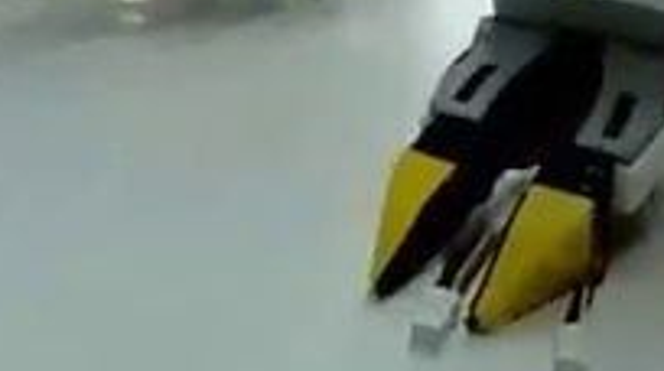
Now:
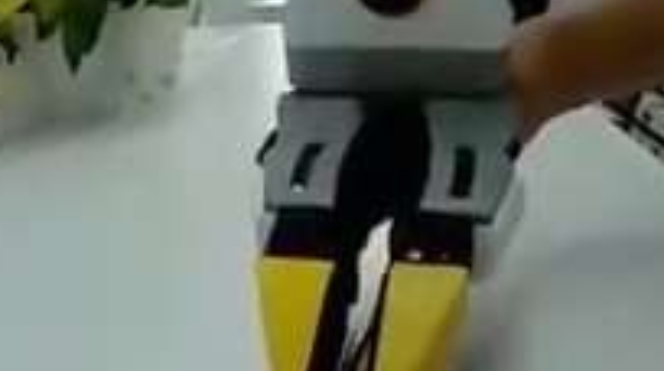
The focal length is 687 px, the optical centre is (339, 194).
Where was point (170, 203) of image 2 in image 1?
[331, 84]
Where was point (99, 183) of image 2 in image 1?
[258, 63]
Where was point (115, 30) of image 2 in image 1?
out of view
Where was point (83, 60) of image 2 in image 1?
out of view
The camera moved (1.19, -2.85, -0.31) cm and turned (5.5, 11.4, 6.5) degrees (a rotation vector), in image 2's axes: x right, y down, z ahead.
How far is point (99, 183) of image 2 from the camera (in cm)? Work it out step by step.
In image 1: (258, 63)
Lens distortion: too large to triangulate
Depth by eye ≈ 48.5 cm
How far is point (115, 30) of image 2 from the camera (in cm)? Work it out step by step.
In image 1: out of view, so can't triangulate
Depth by eye ≈ 65.7 cm
